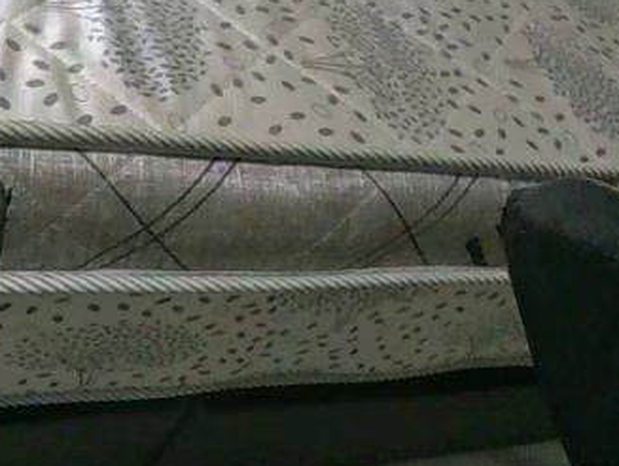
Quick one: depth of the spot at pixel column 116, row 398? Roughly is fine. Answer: 47 centimeters.
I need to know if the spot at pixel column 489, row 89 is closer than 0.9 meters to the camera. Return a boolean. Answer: True
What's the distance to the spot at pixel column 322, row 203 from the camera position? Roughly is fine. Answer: 38 centimeters.
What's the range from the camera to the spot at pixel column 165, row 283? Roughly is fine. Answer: 37 centimeters.
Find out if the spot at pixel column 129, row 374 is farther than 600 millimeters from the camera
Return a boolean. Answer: False
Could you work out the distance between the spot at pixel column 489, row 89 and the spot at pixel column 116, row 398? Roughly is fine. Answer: 30 centimeters.
